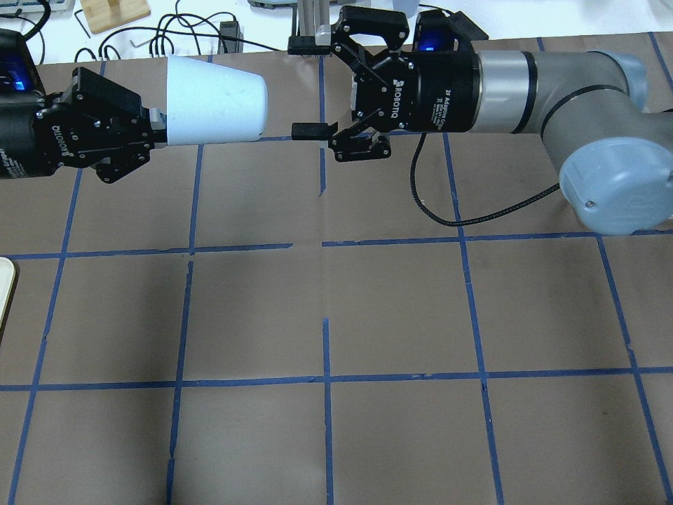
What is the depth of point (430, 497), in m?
0.706
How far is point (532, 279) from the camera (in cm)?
83.5
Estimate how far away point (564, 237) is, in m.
0.864
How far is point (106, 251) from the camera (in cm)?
90.2
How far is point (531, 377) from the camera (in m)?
0.769
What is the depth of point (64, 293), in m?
0.873
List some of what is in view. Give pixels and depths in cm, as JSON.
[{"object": "wooden stand", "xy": [100, 15], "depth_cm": 126.0}]
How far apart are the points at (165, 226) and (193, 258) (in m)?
0.088
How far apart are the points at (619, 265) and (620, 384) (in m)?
0.203
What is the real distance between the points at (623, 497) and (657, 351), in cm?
23.2
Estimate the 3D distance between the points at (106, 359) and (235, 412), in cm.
23.9
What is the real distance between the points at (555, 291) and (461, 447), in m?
0.309
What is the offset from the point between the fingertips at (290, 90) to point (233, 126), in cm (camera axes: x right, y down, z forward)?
-4.8, 4.5, -4.2
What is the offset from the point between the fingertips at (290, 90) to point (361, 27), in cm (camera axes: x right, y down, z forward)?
6.3, -3.4, -5.9
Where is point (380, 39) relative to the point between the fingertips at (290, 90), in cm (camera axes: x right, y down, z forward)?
7.9, -2.6, -5.3
